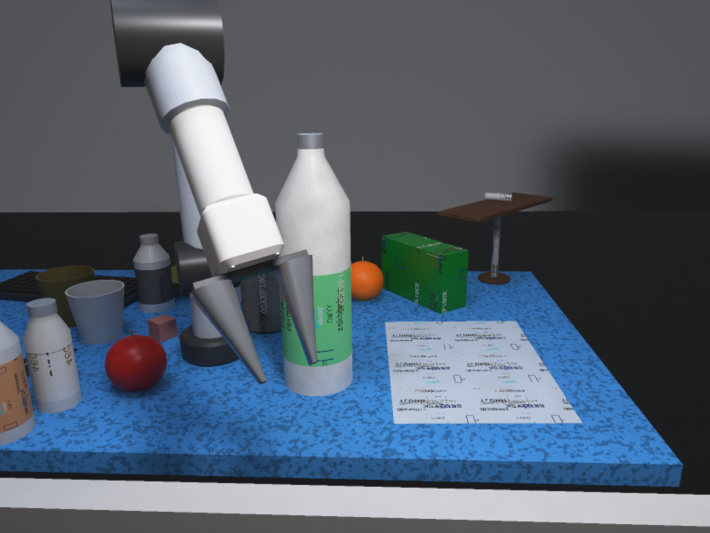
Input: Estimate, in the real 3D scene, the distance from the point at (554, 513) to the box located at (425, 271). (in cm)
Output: 73.0 cm
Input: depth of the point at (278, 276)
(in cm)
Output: 43.4 cm
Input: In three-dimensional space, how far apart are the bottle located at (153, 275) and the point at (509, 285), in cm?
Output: 64.5 cm
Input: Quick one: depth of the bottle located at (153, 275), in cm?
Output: 96.5 cm
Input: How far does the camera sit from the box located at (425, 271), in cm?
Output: 97.3 cm
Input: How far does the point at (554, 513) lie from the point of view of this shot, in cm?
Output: 25.0 cm
